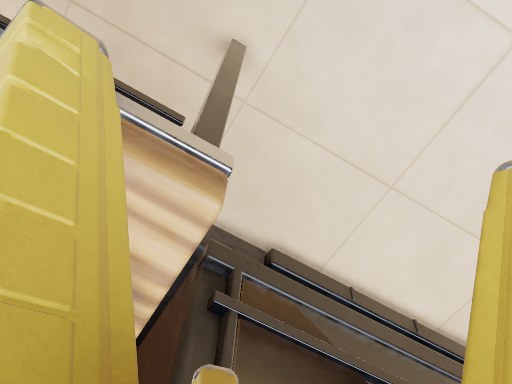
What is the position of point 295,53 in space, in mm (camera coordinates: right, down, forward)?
(102, -357, 1217)

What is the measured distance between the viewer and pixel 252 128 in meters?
1.324

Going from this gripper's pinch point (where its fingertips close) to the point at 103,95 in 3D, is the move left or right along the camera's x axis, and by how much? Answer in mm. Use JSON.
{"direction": "left", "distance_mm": 35}

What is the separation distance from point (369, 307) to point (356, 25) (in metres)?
0.852

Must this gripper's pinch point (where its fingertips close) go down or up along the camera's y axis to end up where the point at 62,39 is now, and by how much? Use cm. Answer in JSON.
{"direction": "up", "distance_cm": 4.0}

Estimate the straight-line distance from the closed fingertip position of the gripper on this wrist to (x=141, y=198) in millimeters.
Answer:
400

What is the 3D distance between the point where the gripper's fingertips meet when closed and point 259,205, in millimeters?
1313

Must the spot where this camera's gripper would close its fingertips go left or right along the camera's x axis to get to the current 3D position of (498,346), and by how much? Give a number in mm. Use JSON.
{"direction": "right", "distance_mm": 34}

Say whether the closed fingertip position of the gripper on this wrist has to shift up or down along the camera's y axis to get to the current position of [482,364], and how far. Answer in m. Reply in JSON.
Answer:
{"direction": "down", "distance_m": 0.017}

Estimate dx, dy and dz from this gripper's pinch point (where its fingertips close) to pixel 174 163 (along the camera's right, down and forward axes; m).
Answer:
(-0.095, -0.041, 0.393)

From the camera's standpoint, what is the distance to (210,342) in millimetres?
1095

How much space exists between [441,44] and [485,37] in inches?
4.18

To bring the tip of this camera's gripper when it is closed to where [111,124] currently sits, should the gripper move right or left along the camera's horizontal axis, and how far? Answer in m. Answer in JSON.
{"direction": "left", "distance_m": 0.032}

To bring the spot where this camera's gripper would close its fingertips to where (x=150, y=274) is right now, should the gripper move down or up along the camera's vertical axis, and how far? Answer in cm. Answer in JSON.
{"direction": "down", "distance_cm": 9.0}

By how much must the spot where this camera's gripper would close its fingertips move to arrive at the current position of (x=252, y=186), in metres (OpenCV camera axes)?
(-0.014, -0.026, 1.281)

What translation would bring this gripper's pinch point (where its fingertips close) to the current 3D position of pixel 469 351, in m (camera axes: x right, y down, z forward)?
(0.030, 0.016, -0.060)

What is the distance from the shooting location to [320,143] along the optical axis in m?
1.338

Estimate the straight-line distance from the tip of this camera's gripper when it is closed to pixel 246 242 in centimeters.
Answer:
136.8

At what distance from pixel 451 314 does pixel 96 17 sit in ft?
4.756

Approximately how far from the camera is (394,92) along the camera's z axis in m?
1.256
